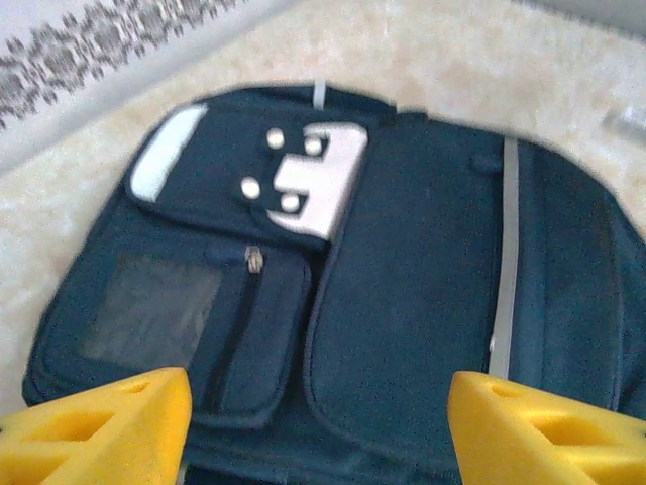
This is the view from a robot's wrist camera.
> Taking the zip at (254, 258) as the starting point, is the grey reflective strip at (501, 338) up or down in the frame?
down
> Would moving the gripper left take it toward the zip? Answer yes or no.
yes
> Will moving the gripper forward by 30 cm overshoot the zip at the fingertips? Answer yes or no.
yes
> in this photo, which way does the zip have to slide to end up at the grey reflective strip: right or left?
right
